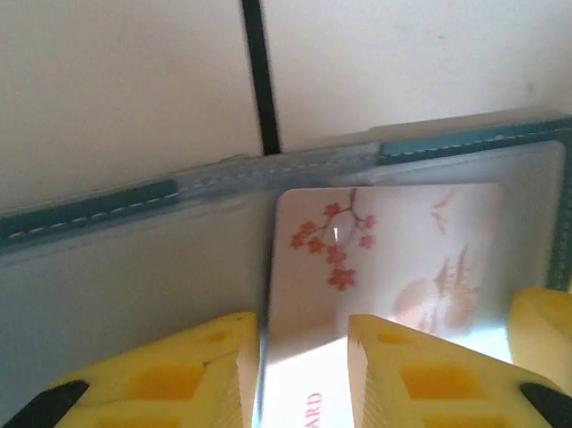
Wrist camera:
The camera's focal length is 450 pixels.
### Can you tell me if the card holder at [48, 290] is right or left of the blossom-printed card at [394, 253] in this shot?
left

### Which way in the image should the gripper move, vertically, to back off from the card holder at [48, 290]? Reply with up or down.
down

